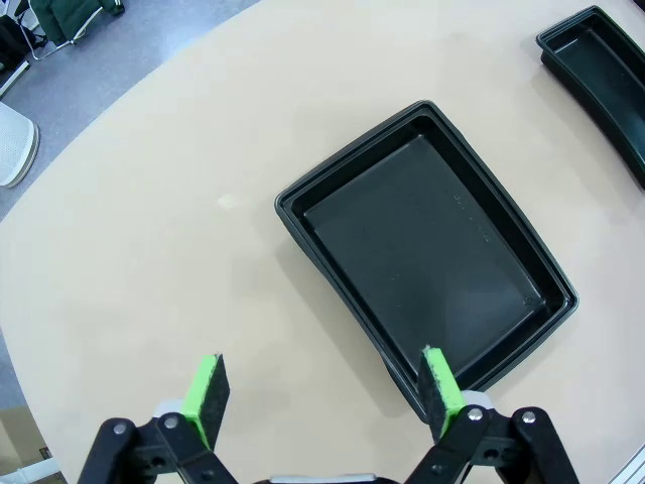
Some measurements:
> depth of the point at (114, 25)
Close to 1436 millimetres.
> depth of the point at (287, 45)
Close to 306 millimetres.
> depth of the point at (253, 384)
Close to 260 millimetres.
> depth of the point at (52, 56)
Close to 1466 millimetres.
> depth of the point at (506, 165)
Close to 265 millimetres.
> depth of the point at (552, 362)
Close to 235 millimetres.
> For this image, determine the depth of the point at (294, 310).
The depth is 266 millimetres.
